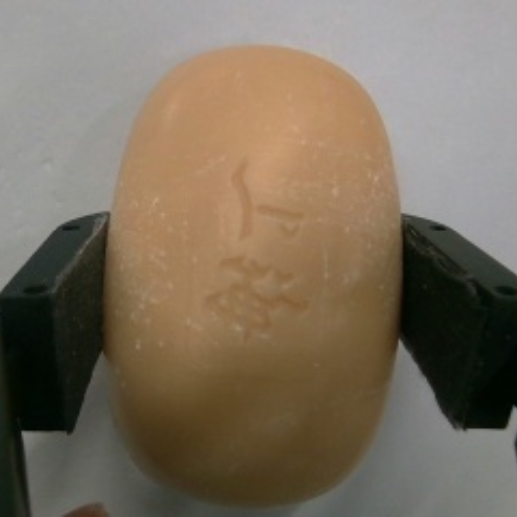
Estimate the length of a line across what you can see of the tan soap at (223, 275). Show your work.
Actual span: about 5.8 cm
Endpoints: (106, 275), (399, 275)
Span in pixels = 399 - 106 = 293 px
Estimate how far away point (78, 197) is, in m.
0.116
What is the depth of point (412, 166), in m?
0.123
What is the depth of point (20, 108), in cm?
11.7
